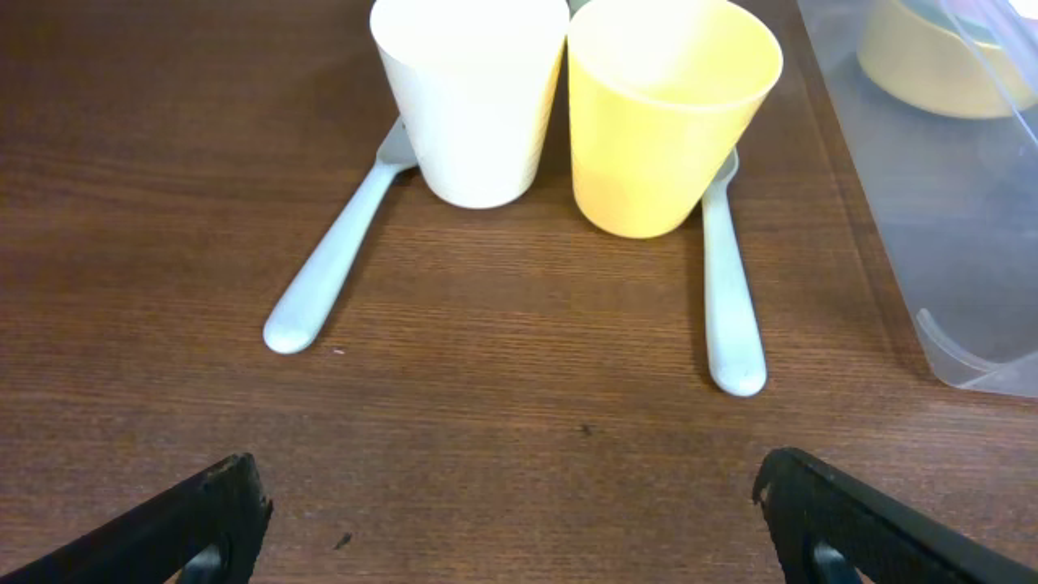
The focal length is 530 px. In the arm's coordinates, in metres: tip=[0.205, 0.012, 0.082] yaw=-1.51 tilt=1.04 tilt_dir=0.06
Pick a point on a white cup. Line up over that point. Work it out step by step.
White cup: at (466, 119)
Where the gripper would land: (514, 554)
Error right in the image ≈ -0.021 m
Error up in the image ≈ 0.142 m
Image right, in the arm's axes = (cos(yaw), sin(yaw)) = (cos(-1.51), sin(-1.51)) = (0.061, -0.998)
Image up, in the arm's axes = (-sin(yaw), cos(yaw)) = (0.998, 0.061)
Move = error right × image right + error up × image up = -0.021 × (0.061, -0.998) + 0.142 × (0.998, 0.061) = (0.140, 0.030) m
Goal = tip + move = (0.205, 0.012) + (0.140, 0.030) = (0.345, 0.042) m
Distance to move = √(0.140² + 0.030²) = 0.143 m
Lined up already (within 0.02 m)? 0.143 ≥ 0.02, so no
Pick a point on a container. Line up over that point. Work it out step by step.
Container: at (928, 62)
Where the gripper would land: (514, 554)
Error right in the image ≈ 0.209 m
Error up in the image ≈ 0.227 m
Image right, in the arm's axes = (cos(yaw), sin(yaw)) = (cos(-1.51), sin(-1.51)) = (0.061, -0.998)
Image up, in the arm's axes = (-sin(yaw), cos(yaw)) = (0.998, 0.061)
Move = error right × image right + error up × image up = 0.209 × (0.061, -0.998) + 0.227 × (0.998, 0.061) = (0.239, -0.195) m
Goal = tip + move = (0.205, 0.012) + (0.239, -0.195) = (0.444, -0.183) m
Distance to move = √(0.239² + (-0.195)²) = 0.308 m
Lined up already (within 0.02 m)? 0.308 ≥ 0.02, so no
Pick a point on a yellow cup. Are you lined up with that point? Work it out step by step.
Yellow cup: at (675, 59)
Where the gripper would land: (514, 554)
Error right in the image ≈ 0.064 m
Error up in the image ≈ 0.183 m
Image right, in the arm's axes = (cos(yaw), sin(yaw)) = (cos(-1.51), sin(-1.51)) = (0.061, -0.998)
Image up, in the arm's axes = (-sin(yaw), cos(yaw)) = (0.998, 0.061)
Move = error right × image right + error up × image up = 0.064 × (0.061, -0.998) + 0.183 × (0.998, 0.061) = (0.187, -0.053) m
Goal = tip + move = (0.205, 0.012) + (0.187, -0.053) = (0.392, -0.041) m
Distance to move = √(0.187² + (-0.053)²) = 0.194 m
Lined up (within 0.02 m)? 0.194 ≥ 0.02, so no
